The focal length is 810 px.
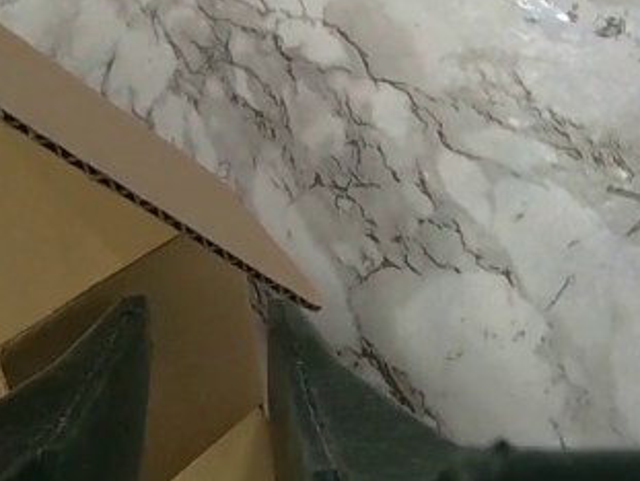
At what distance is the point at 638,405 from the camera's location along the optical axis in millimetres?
228

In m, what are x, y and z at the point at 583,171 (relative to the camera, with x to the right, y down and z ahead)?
(0.078, -0.021, 0.248)

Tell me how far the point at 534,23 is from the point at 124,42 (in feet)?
0.600

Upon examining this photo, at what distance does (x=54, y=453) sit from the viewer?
0.269 ft

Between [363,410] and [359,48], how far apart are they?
221 millimetres

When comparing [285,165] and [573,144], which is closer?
[573,144]

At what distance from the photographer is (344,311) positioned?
27.5 cm

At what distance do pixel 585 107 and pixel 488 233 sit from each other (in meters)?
0.048

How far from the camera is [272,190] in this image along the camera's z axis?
300 millimetres

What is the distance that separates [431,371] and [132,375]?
0.137 meters

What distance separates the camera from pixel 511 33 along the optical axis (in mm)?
268

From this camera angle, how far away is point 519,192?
0.256m

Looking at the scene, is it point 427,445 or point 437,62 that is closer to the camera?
point 427,445

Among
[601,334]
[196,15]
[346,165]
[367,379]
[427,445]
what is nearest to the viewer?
[427,445]

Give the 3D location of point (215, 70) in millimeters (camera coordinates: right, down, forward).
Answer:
(-43, -70, 327)

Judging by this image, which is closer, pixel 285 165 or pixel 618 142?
pixel 618 142

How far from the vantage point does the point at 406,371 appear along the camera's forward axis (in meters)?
0.260

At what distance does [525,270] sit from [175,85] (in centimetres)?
16.7

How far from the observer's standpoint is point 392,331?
0.265 m

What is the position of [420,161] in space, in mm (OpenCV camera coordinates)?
(33, -27, 274)

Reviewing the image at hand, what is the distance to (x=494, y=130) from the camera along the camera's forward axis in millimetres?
264

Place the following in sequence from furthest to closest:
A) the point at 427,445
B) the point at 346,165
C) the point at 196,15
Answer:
the point at 196,15, the point at 346,165, the point at 427,445

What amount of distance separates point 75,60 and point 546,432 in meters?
0.264
